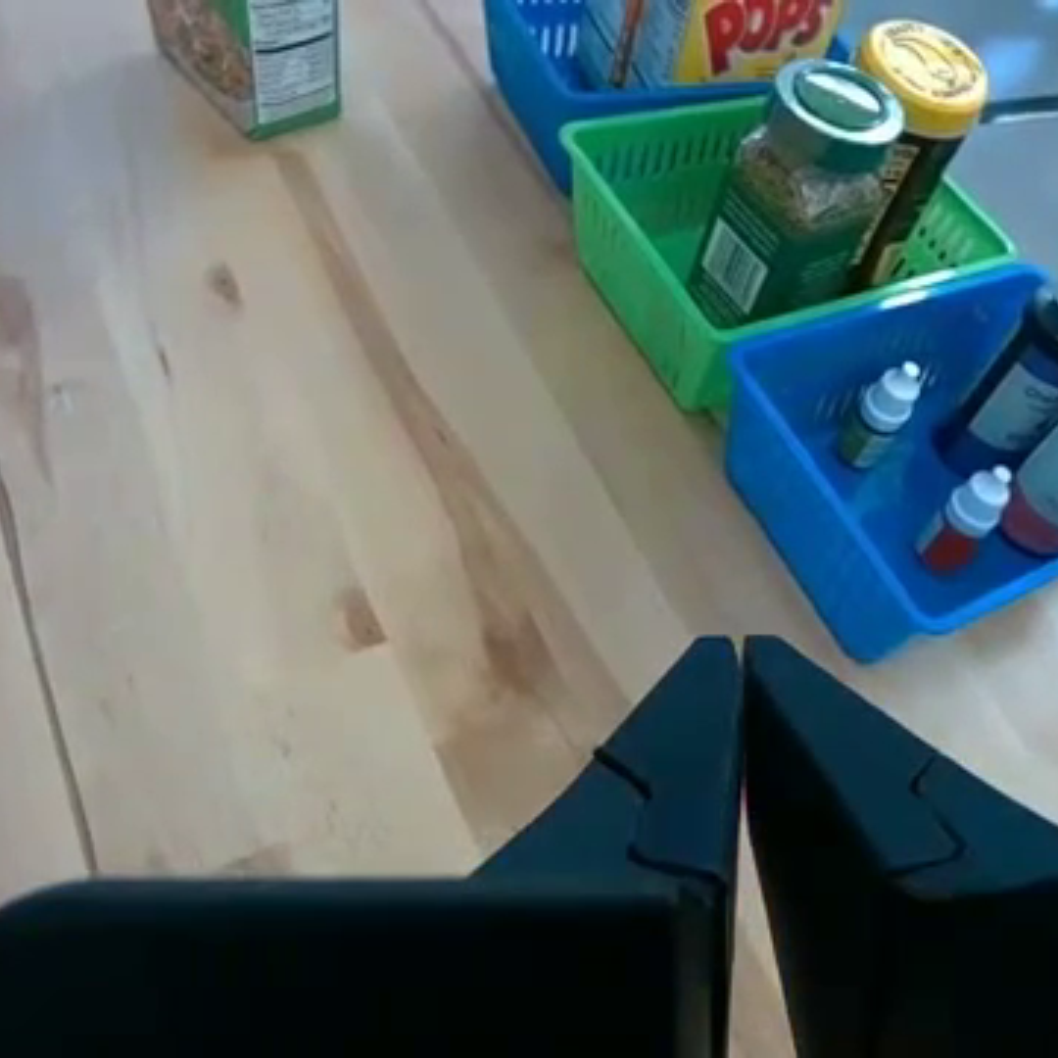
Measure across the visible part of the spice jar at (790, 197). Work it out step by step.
Actual span ≈ 5.0 cm
Opposite edges: (731, 175), (868, 227)
Span in pixels = √((868 − 731)² + (227 − 175)²) = 147 px
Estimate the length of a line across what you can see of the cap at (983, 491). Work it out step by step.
Actual span ≈ 2.4 cm
Opposite edges: (961, 532), (997, 468)
Span in pixels = √((997 − 961)² + (532 − 468)²) = 73 px
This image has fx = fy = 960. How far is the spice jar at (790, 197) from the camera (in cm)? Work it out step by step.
Distance from the camera = focal length × actual span ÷ span in pixels = 960 × 5.0 ÷ 147 = 32.7 cm
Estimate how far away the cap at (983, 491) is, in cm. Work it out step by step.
Distance from the camera = focal length × actual span ÷ span in pixels = 960 × 2.4 ÷ 73 = 31.6 cm
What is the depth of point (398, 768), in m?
0.265
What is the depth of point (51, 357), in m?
0.310
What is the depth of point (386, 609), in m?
0.291
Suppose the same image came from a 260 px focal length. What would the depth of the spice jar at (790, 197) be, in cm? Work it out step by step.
Distance from the camera = focal length × actual span ÷ span in pixels = 260 × 5.0 ÷ 147 = 8.8 cm
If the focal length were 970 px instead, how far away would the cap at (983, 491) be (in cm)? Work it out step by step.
Distance from the camera = focal length × actual span ÷ span in pixels = 970 × 2.4 ÷ 73 = 31.9 cm
